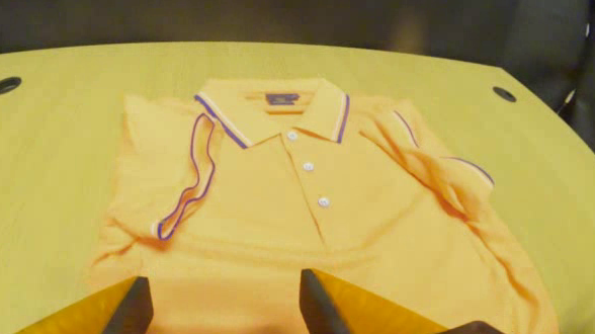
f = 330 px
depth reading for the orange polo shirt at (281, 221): 24.4 cm.
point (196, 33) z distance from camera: 49.7 cm.
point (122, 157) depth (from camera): 24.5 cm.
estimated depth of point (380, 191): 28.2 cm.
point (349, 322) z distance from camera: 10.6 cm.
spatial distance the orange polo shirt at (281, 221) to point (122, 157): 14.6 cm.
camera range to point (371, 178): 29.2 cm.
